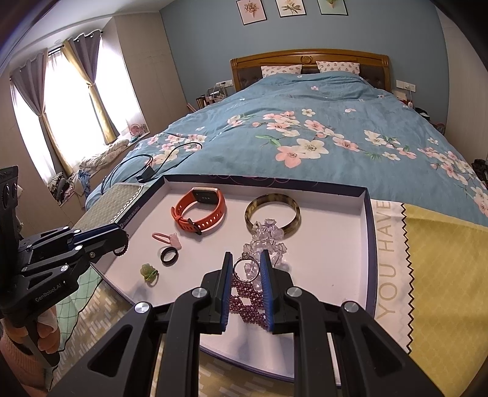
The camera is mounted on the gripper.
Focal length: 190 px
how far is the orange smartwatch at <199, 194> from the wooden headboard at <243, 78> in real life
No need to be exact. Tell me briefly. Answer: ~2212 mm
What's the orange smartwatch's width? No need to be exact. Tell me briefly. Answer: Around 66 mm across.
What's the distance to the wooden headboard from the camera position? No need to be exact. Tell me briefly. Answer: The camera is 1813 mm from the wooden headboard.
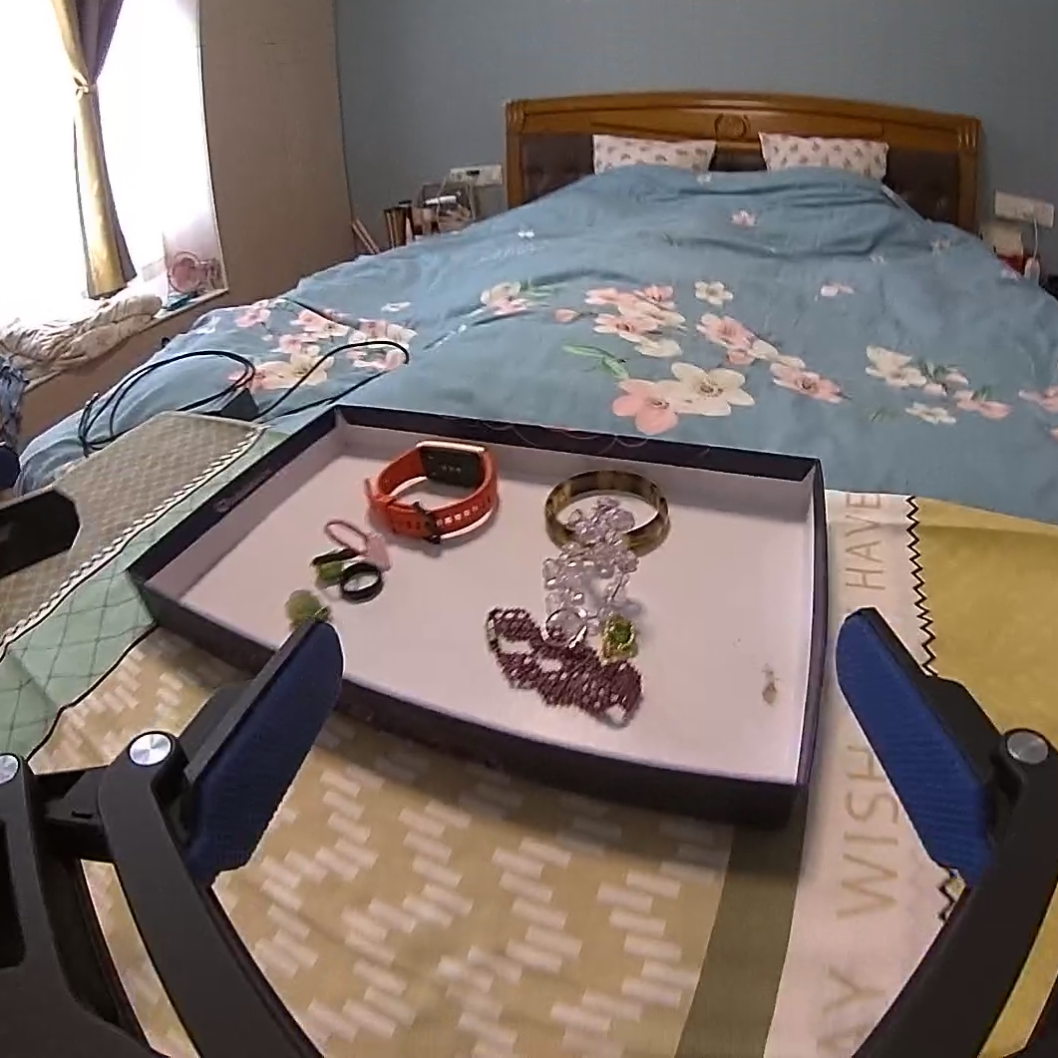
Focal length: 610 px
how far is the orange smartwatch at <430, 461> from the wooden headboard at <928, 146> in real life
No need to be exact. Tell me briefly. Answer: ~2144 mm
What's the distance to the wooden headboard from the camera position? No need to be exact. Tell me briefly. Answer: The camera is 1689 mm from the wooden headboard.
